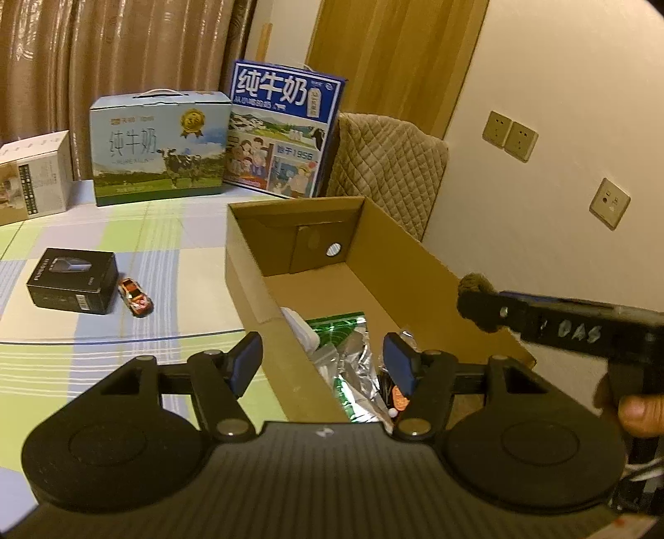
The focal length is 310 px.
1. The surface at [418, 481] and the surface at [565, 285]: how much farther off is the second one? No need to be exact.
544 millimetres.
2. Could you estimate how far the surface at [340, 250] is from the camera? No need to be exact.
513 millimetres.
3. Could you check if the surface at [391, 186] is closer to the camera than 2000 millimetres?
Yes.
4. Of the surface at [578, 266] and the surface at [145, 307], which sits deeper in the scene?
The surface at [578, 266].
